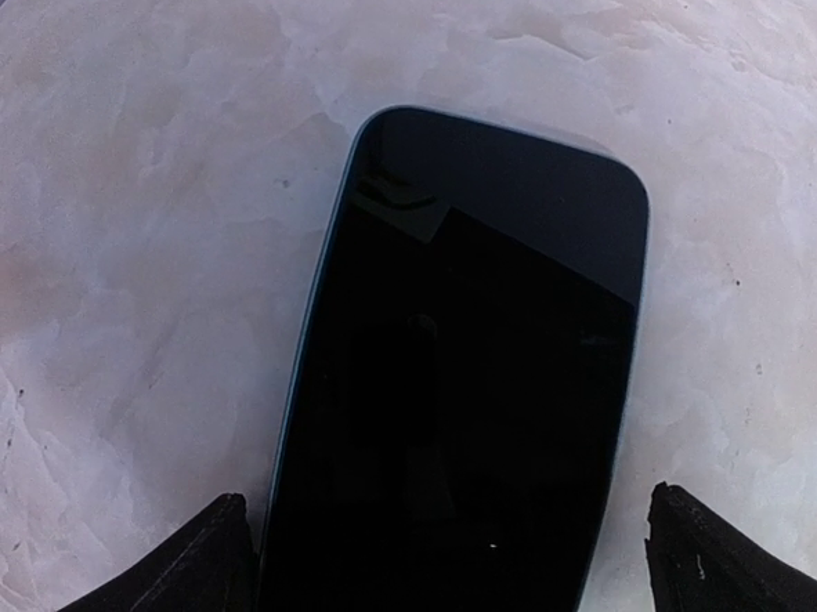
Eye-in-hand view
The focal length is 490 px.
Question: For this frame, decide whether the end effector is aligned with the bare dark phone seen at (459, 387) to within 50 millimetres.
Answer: Yes

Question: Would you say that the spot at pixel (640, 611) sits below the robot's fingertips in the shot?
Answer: Yes

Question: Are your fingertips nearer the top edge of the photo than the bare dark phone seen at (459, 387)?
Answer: No

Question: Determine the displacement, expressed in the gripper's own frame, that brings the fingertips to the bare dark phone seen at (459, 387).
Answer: 2 millimetres to the right / 20 millimetres up / 21 millimetres forward

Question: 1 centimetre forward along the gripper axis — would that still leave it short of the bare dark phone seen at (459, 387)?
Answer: Yes

